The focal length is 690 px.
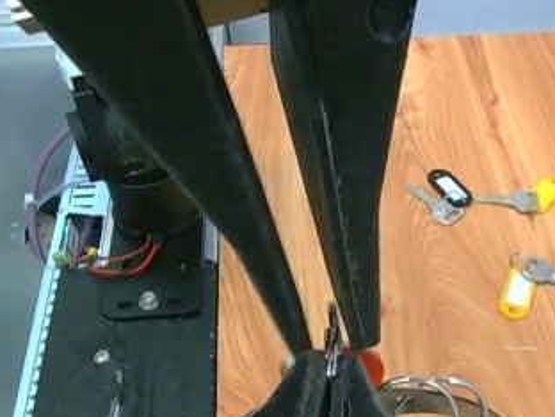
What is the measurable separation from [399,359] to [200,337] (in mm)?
141

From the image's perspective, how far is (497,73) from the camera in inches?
26.92

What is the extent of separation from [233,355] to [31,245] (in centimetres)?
19.5

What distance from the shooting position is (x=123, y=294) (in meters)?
0.52

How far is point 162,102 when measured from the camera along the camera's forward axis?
0.11 m

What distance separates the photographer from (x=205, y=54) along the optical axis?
0.10 m

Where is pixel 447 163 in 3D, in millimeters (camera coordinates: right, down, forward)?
(149, -40, 600)

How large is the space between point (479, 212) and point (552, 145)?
0.375 ft

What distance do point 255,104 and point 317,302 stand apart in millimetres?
241

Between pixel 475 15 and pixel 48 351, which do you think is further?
pixel 475 15

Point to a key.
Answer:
(331, 327)

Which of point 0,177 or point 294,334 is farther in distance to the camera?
point 0,177

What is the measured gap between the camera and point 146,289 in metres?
0.52

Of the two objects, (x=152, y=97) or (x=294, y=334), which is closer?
(x=152, y=97)

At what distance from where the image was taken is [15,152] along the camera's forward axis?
643 millimetres

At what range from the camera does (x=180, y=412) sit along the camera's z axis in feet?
1.48

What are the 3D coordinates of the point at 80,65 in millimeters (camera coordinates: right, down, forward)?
(-27, -19, 101)

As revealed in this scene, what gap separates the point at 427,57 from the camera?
71.0cm
